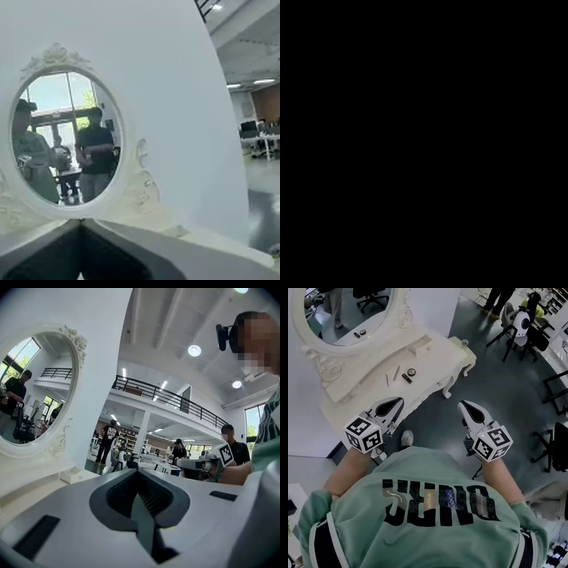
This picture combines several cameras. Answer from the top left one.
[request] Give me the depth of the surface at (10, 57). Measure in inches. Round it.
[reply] 22
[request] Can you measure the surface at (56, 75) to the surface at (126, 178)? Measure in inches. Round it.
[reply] 20
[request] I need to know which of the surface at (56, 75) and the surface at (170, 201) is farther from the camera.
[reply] surface at (170, 201)
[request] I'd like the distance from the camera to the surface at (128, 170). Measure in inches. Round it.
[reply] 29
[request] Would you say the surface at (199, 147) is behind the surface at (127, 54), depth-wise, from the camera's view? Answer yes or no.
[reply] Yes.
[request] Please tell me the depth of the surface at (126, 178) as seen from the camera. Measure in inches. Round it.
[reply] 29
